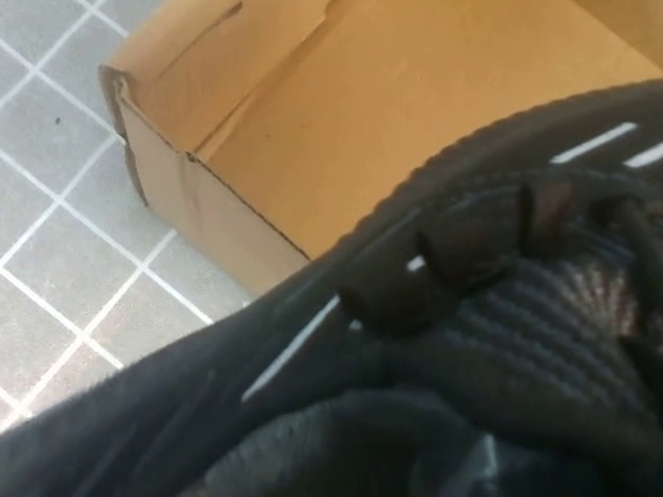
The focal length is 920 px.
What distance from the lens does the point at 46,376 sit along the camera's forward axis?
1.238 ft

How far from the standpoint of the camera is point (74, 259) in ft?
1.28

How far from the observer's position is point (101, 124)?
409mm

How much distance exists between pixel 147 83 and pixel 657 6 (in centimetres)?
22.4

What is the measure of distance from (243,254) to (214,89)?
0.229 feet

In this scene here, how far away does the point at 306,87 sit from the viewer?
412 mm

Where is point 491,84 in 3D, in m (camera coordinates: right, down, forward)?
(0.069, -0.071, 0.412)

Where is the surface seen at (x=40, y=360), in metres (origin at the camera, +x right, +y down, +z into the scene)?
(-0.122, 0.047, 0.379)

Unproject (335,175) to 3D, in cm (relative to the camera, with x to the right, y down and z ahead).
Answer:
(0.2, -3.2, 40.1)

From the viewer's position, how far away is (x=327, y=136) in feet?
1.33

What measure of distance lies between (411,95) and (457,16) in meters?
0.04

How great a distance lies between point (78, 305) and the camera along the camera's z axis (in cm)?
38.7

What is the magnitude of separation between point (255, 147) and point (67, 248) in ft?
0.30

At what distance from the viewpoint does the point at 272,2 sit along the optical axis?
0.34 metres

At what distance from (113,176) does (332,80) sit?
106 mm

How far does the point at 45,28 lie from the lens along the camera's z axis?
1.372 feet

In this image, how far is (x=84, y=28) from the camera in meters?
0.42

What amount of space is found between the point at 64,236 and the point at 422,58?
175 millimetres
